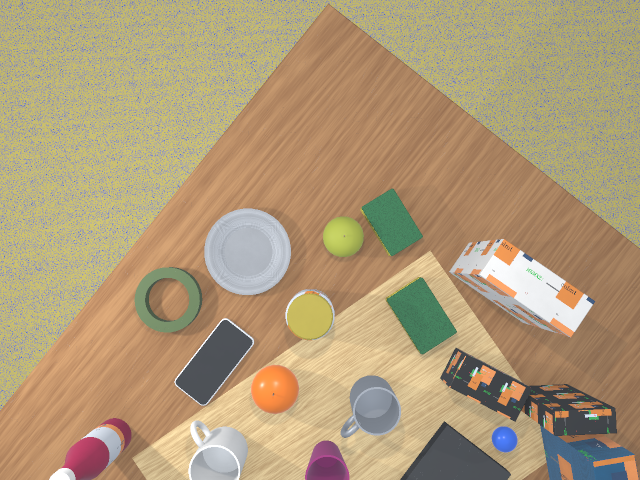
Q: Say the depth of the box near (485, 384).
A: ~40 inches
Q: What's the depth to the phone near (214, 361)?
A: ~43 inches
Q: What's the camera's distance to the plate near (247, 251)?
A: ~43 inches
